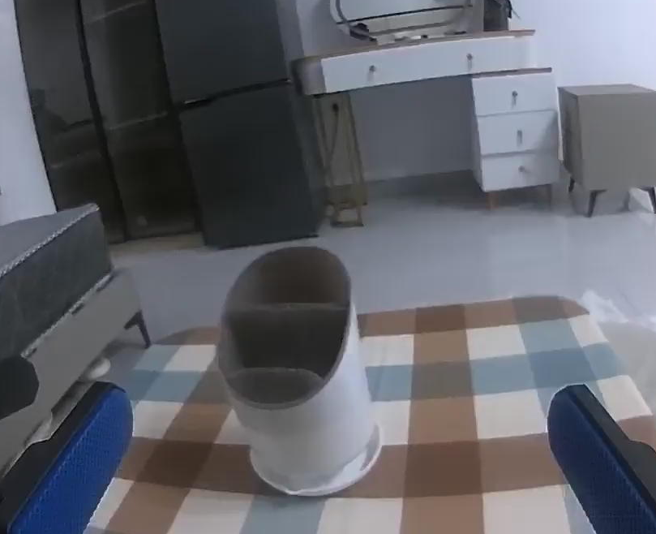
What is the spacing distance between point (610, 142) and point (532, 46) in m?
0.48

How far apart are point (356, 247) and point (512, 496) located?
1547 mm

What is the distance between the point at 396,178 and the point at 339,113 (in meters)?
0.43

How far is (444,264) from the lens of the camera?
1594mm

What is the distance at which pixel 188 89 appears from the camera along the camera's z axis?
1814mm

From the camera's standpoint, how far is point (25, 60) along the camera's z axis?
6.356ft

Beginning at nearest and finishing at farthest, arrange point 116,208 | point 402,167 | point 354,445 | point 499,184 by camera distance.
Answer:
point 354,445 → point 499,184 → point 116,208 → point 402,167

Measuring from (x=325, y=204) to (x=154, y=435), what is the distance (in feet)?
6.02

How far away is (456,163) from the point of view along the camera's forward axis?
7.742ft

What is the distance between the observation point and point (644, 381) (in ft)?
2.03

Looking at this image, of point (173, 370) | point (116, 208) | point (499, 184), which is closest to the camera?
point (173, 370)

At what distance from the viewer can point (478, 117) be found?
1.81 metres

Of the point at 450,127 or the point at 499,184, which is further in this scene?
the point at 450,127

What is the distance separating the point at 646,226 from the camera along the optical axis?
5.069 ft

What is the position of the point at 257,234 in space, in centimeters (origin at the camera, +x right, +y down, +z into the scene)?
(-29.1, -13.4, 205.2)

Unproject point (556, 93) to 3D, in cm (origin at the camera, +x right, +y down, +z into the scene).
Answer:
(90.2, -67.7, 174.4)

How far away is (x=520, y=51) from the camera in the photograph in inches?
66.62

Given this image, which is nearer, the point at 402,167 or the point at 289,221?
the point at 289,221

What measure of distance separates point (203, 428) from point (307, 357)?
176 millimetres

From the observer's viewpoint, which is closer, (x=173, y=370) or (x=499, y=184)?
(x=173, y=370)

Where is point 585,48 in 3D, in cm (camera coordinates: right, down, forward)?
(123.3, -103.6, 200.0)

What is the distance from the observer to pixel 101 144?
6.764 feet

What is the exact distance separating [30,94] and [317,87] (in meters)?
1.42
